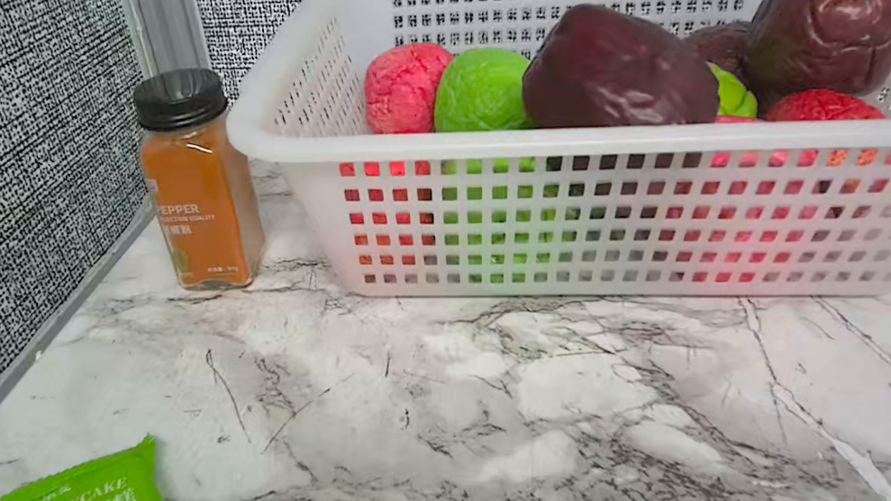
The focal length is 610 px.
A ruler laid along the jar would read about 10.8 cm.
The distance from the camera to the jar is 29.1 cm.
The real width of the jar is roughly 4.8 cm.
